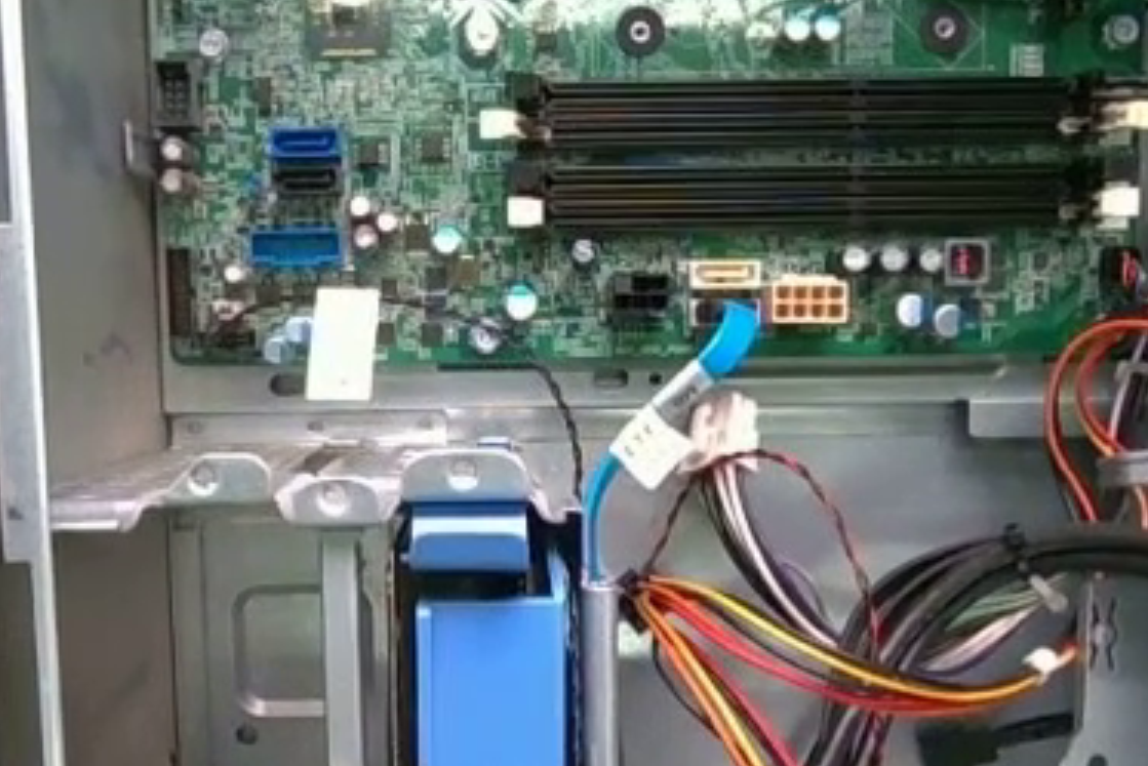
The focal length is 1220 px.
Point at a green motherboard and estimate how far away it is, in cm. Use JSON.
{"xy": [555, 47], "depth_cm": 29.9}
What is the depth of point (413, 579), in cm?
17.4
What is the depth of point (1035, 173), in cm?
29.7
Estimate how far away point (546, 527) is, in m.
0.177
